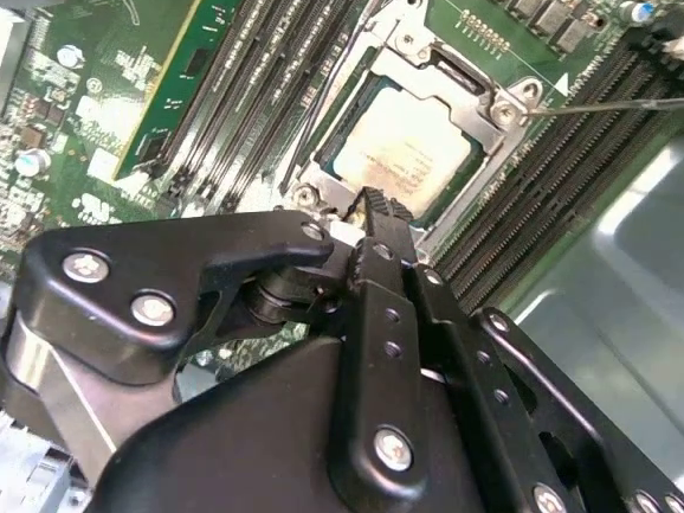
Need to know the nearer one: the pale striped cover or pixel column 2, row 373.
No pale striped cover in view.
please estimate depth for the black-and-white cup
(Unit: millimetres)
Black-and-white cup not found.
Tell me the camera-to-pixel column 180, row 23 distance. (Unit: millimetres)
163 mm.
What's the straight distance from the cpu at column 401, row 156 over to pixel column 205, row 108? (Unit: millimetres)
76 mm.
